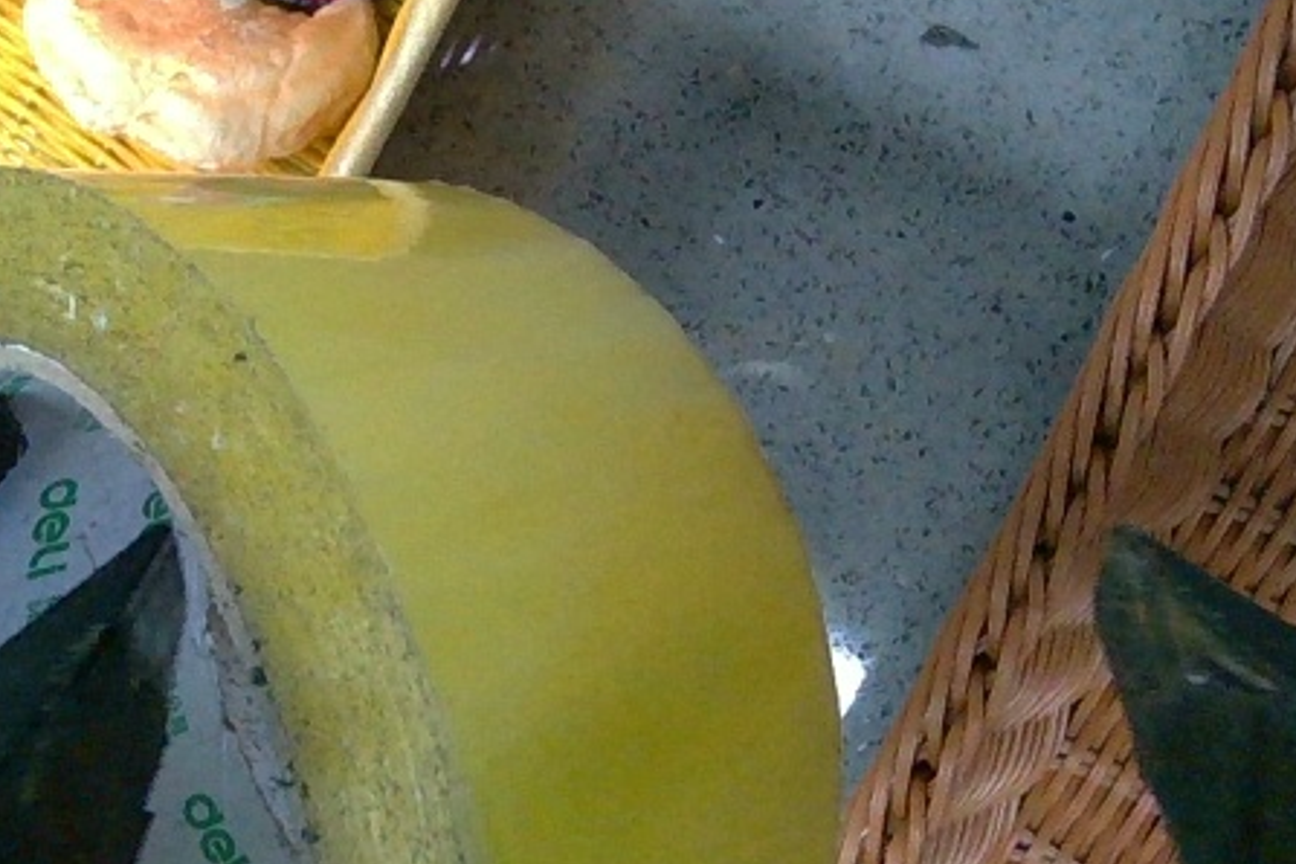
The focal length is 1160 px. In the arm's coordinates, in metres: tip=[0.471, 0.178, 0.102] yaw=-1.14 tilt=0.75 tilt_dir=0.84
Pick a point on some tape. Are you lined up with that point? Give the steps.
Tape: at (505, 726)
Spot straight below the gripper: (613, 557)
Gap right in the picture ≈ -0.001 m
Gap up in the picture ≈ -0.010 m
Picture right, in the arm's axes = (cos(yaw), sin(yaw)) = (cos(-1.14), sin(-1.14)) = (0.418, -0.909)
Picture up, in the arm's axes = (-sin(yaw), cos(yaw)) = (0.909, 0.418)
Move = gap right · picture right + gap up · picture up = -0.001 · (0.418, -0.909) + (-0.010) · (0.909, 0.418) = (-0.010, -0.003) m
Goal = tip + move = (0.471, 0.178) + (-0.010, -0.003) = (0.461, 0.175) m
Distance to move = √((-0.010)² + (-0.003)²) = 0.010 m
Lined up (within 0.02 m)? 0.010 < 0.02, so yes
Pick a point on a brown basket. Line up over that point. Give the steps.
Brown basket: at (1259, 401)
Spot straight below the gripper: (613, 557)
Gap right in the picture ≈ 0.091 m
Gap up in the picture ≈ 0.024 m
Picture right, in the arm's axes = (cos(yaw), sin(yaw)) = (cos(-1.14), sin(-1.14)) = (0.418, -0.909)
Picture up, in the arm's axes = (-sin(yaw), cos(yaw)) = (0.909, 0.418)
Move = gap right · picture right + gap up · picture up = 0.091 · (0.418, -0.909) + 0.024 · (0.909, 0.418) = (0.060, -0.073) m
Goal = tip + move = (0.471, 0.178) + (0.060, -0.073) = (0.531, 0.105) m
Distance to move = √(0.060² + (-0.073)²) = 0.094 m
Lined up to begin with (within 0.02 m)? 0.094 ≥ 0.02, so no
